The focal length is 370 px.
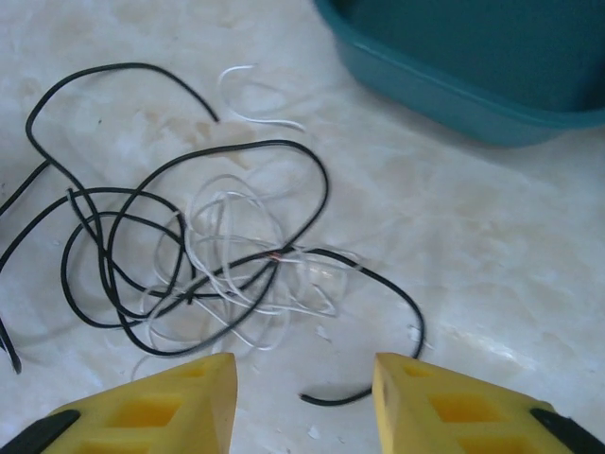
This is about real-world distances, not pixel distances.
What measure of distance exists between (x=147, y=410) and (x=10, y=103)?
0.912ft

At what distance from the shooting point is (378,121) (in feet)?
0.712

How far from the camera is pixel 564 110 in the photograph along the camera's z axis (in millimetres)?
198

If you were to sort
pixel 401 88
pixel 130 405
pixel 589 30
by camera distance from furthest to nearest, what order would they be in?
pixel 589 30 > pixel 401 88 > pixel 130 405

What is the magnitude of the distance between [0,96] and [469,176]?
1.025ft

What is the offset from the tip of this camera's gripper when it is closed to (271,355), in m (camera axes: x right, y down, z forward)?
(-0.018, 0.035, 0.118)

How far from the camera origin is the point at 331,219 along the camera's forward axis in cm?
21.5

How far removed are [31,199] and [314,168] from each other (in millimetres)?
188

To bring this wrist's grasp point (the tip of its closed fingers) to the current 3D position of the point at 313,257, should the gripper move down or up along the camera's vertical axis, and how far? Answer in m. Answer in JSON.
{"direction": "up", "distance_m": 0.020}

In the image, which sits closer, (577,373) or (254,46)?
(577,373)

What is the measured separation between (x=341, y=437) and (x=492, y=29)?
9.58 inches

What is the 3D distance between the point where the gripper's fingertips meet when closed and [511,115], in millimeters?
125

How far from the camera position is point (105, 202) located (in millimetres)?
235

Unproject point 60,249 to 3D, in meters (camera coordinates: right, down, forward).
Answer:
(-0.155, 0.012, 0.237)

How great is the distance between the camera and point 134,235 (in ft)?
0.757

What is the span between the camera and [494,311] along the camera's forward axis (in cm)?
19.8

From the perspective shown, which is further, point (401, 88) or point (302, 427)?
point (302, 427)

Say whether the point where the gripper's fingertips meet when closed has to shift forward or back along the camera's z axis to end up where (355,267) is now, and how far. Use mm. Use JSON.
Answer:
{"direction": "forward", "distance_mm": 117}

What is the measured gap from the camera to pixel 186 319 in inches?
8.68

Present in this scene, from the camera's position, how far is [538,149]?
0.203 metres

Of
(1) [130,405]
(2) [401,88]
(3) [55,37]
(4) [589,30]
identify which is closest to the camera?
(1) [130,405]

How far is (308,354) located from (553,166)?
0.557 ft

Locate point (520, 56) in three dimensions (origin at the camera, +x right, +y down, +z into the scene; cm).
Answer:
(12.2, -9.8, 20.5)

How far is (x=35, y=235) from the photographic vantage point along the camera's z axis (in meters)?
0.240

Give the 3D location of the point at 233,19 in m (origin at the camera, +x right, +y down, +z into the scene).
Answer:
(-0.045, -0.136, 0.237)

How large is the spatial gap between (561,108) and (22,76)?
0.341 m

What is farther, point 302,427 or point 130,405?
point 302,427
